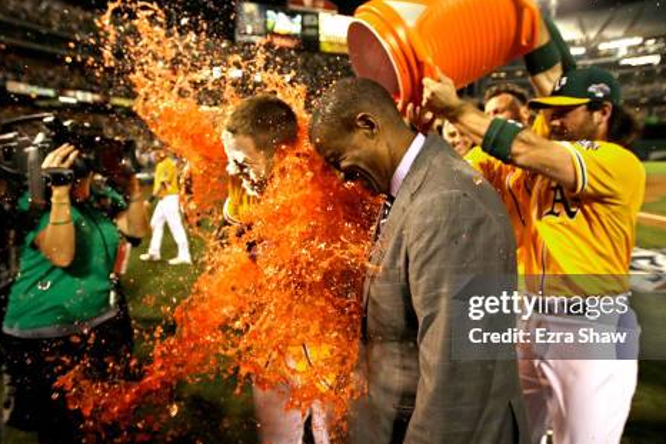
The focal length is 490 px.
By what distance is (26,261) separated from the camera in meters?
2.81

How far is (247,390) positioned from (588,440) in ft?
9.67

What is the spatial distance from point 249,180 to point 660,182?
83.3 ft

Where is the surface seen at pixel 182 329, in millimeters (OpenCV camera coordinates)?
(-1210, 866, 4065)

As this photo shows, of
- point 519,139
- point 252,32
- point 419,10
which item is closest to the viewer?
point 419,10

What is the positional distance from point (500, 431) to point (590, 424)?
3.21 ft

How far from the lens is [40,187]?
261cm

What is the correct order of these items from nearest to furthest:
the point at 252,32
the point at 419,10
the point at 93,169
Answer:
1. the point at 419,10
2. the point at 93,169
3. the point at 252,32

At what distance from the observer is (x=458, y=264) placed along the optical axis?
123 centimetres

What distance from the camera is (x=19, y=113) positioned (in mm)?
32989

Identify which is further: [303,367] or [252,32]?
[252,32]

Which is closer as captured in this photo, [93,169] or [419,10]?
[419,10]

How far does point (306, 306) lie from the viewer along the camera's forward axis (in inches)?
88.3

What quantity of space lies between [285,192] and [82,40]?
41539 millimetres

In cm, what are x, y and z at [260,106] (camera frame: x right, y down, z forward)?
(-35, -56, 242)

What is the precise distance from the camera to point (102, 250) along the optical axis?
2978 mm

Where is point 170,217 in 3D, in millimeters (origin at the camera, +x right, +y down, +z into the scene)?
(-2823, -76, 8819)

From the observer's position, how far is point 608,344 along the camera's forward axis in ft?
7.07

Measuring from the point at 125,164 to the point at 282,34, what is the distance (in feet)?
122

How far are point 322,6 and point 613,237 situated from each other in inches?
1719

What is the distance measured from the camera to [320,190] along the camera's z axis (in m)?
2.28

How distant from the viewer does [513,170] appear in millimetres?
2691
